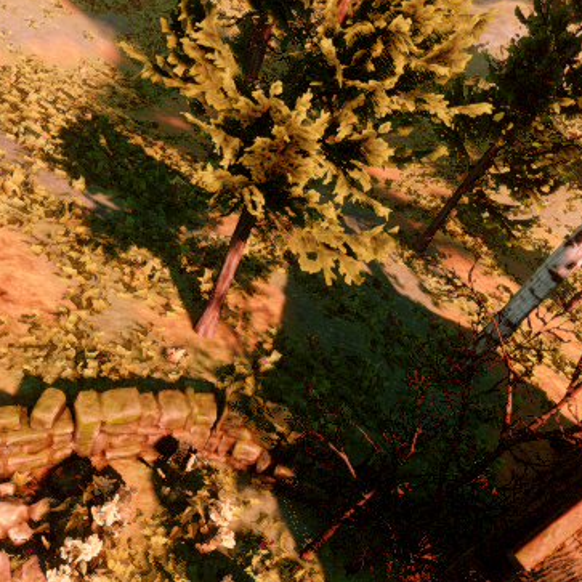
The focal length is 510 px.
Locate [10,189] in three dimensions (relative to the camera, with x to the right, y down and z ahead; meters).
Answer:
(-5.96, -2.08, 10.83)

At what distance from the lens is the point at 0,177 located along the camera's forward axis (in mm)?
10807

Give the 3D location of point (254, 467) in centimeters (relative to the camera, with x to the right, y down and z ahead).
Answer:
(-57, 272, 752)

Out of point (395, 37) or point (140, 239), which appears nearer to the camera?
point (395, 37)

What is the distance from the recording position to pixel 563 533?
4295 millimetres

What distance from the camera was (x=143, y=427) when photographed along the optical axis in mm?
6537

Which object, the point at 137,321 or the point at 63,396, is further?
the point at 137,321

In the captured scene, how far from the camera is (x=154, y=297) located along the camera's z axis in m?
10.2

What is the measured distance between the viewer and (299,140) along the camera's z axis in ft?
20.5

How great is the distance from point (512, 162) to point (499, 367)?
19.5 ft

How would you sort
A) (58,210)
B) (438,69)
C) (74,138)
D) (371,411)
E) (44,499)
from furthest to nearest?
(74,138) → (58,210) → (371,411) → (438,69) → (44,499)

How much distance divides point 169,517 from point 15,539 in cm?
196

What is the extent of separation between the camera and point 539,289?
36.7 ft

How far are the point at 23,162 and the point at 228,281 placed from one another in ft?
21.9

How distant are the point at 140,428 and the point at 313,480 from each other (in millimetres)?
2722

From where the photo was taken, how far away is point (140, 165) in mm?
15307

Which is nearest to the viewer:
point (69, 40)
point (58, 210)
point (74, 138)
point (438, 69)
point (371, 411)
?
point (438, 69)

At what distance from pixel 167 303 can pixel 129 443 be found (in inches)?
156

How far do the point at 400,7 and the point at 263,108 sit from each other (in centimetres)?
180

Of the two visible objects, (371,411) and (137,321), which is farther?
(371,411)

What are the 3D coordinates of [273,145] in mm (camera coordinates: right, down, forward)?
(-241, -1620, 6289)

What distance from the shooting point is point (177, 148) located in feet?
61.8

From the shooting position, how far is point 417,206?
21798 millimetres
